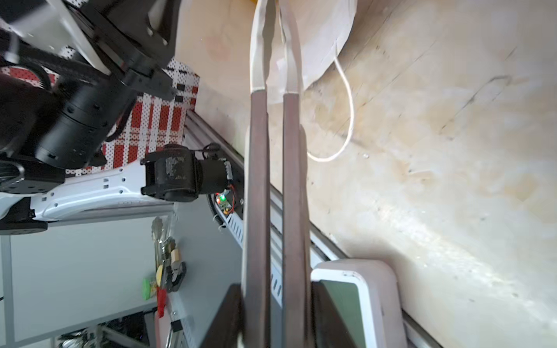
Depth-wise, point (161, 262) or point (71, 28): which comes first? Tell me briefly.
Point (71, 28) is closer.
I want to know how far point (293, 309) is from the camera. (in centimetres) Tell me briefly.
The depth is 8 centimeters.
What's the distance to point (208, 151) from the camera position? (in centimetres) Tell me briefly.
I'd estimate 52 centimeters.
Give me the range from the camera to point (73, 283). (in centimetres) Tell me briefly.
Around 81 centimeters.
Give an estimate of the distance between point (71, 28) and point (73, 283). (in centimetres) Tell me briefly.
That's roughly 89 centimeters.
